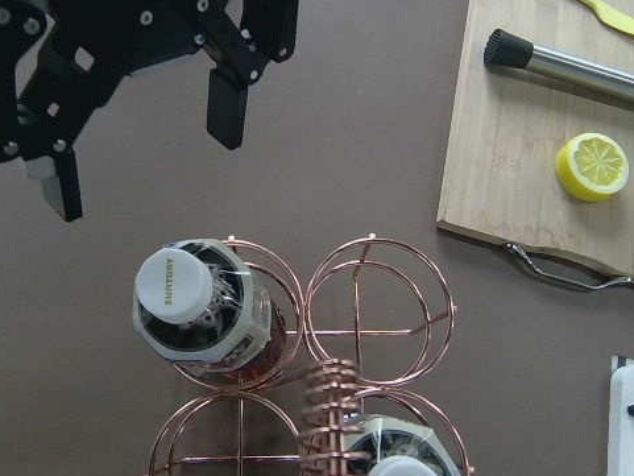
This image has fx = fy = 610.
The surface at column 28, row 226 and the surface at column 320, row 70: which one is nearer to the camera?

The surface at column 28, row 226.

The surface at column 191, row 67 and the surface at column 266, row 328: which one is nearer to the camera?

The surface at column 266, row 328.

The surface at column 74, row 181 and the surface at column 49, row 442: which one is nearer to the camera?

The surface at column 74, row 181.

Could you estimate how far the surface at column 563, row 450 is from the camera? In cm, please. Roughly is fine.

50 centimetres.

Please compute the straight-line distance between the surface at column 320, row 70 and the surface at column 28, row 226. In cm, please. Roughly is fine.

29 centimetres.

